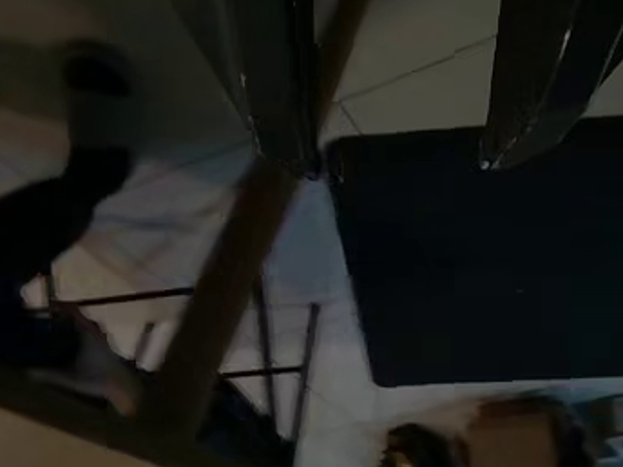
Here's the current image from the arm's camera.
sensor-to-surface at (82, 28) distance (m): 0.989
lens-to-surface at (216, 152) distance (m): 1.170
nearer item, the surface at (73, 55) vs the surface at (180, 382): surface at (180, 382)
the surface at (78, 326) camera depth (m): 0.909
